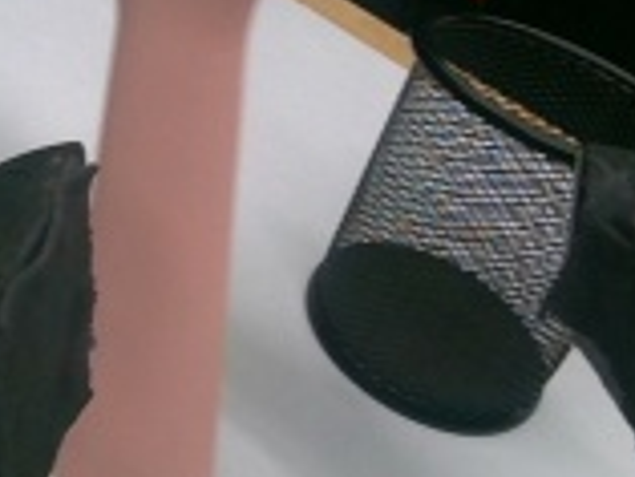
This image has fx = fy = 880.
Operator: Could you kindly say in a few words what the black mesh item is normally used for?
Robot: Holding pens and pencils
Operator: Checking: how far is the point at <256, 236> from my camera right now?
Robot: about 314 millimetres
Operator: How far away does the cup at <475, 252> sit from the point where this was shot?
Robot: about 239 millimetres
Operator: Depth to the point at <163, 252>, please.
Robot: about 141 millimetres
Operator: Which one is less deep in the scene, the point at <200, 446> or the point at <353, 430>?
Robot: the point at <200, 446>
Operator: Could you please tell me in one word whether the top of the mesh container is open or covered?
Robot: Open
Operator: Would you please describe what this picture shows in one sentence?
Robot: A black mesh container is tilted over a white surface beside a dark gripper finger, with a blurry pinkish strip and another dark gripper finger on the left.
